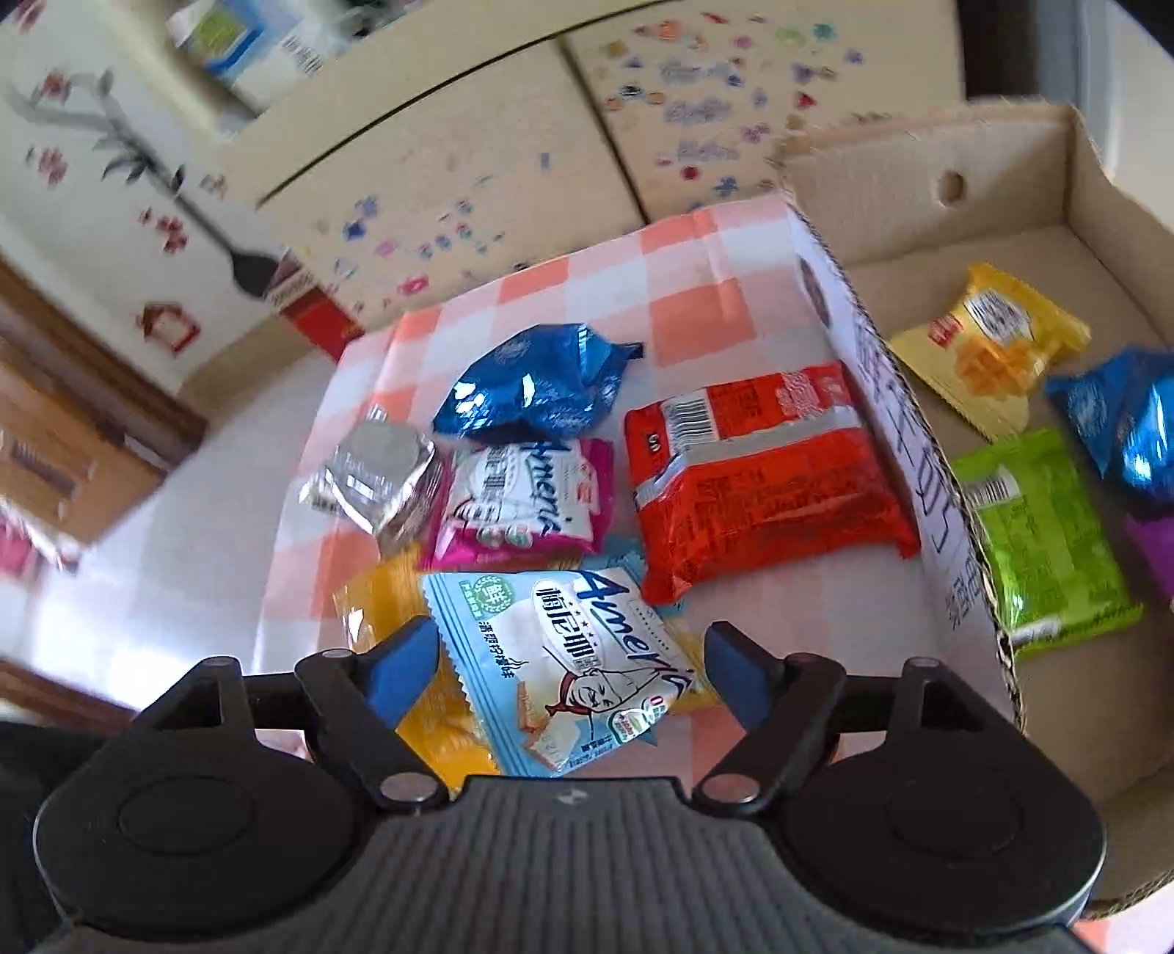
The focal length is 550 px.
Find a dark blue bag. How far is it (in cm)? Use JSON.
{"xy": [535, 388], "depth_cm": 22.7}
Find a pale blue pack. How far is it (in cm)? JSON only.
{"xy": [564, 660], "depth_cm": 12.9}
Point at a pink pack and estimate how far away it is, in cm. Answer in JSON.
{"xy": [524, 505], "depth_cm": 22.3}
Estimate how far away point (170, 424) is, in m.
1.111
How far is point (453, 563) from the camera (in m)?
0.217
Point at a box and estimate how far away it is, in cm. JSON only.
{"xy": [881, 410], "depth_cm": 17.1}
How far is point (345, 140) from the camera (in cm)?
28.7
